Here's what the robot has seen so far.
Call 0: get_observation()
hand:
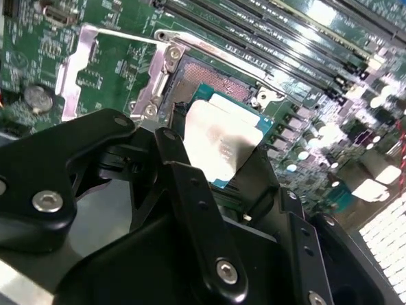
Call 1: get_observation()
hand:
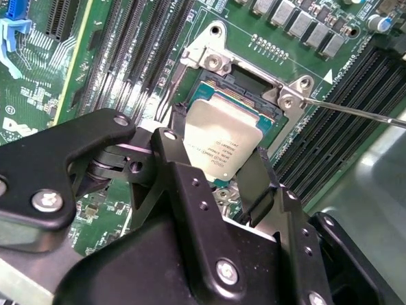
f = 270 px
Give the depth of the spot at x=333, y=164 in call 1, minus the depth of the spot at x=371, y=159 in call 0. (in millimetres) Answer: -50 mm
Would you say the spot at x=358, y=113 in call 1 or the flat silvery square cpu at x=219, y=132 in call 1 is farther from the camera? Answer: the flat silvery square cpu at x=219, y=132 in call 1
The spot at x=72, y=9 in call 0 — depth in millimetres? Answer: 169 mm
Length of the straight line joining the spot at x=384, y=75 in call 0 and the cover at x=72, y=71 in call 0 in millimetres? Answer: 206 mm
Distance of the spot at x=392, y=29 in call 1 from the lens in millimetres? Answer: 135 mm
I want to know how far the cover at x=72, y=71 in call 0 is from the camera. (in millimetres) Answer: 140 mm
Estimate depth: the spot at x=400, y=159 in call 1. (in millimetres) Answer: 158 mm
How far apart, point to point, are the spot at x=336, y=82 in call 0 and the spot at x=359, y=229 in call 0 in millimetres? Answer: 128 mm
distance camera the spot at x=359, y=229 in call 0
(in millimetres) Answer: 233 mm
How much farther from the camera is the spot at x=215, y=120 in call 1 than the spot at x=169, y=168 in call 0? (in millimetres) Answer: 51 mm
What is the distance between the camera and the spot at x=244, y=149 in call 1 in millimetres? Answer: 150 mm
